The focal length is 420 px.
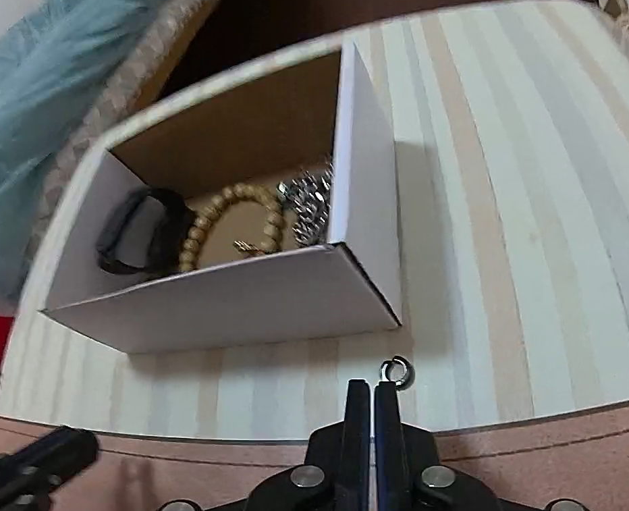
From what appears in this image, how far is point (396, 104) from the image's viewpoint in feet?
0.835

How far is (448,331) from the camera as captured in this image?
167 millimetres

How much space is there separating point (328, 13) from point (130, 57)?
1.009 metres

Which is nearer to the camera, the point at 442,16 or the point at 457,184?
the point at 457,184

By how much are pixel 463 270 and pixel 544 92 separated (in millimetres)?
133

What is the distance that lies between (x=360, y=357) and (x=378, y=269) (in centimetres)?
4.8

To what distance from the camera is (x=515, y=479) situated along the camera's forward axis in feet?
0.409

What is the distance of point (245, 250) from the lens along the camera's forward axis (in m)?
0.237

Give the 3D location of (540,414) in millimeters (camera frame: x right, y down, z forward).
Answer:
(85, 60, 133)

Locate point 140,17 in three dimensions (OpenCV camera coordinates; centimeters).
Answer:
(-35.6, -46.8, 67.1)

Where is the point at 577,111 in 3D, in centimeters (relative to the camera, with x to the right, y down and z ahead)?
(14.7, -8.7, 19.4)

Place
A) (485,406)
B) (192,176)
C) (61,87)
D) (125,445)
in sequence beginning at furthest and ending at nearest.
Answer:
(61,87) > (192,176) > (125,445) > (485,406)

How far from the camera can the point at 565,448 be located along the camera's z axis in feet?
0.398

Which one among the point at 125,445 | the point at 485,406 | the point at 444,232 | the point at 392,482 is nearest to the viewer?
the point at 392,482

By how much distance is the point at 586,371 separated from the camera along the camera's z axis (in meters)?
0.132

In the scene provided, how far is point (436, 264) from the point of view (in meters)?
0.185

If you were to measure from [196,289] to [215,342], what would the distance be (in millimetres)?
63

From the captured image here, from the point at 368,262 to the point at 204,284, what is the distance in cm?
6.0

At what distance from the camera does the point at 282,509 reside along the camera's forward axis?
66 millimetres

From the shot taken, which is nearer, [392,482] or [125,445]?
[392,482]

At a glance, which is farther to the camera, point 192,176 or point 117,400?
point 192,176

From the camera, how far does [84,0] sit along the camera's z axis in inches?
27.25

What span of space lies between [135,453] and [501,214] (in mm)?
237
